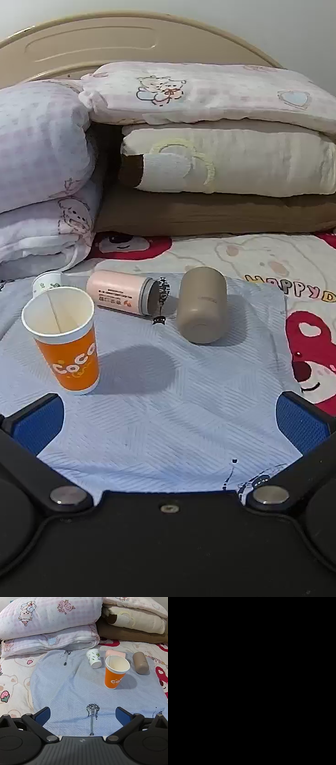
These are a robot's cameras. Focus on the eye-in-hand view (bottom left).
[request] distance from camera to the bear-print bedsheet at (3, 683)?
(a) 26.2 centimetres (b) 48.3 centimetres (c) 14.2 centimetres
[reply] b
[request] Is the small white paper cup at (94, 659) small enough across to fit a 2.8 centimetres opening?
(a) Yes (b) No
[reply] b
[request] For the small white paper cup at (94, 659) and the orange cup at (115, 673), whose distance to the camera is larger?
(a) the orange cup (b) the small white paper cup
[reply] b
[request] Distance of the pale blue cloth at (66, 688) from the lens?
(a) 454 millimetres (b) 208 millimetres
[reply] a
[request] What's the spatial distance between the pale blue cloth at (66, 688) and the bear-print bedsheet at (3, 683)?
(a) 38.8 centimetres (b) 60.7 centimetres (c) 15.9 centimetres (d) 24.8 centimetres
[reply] a
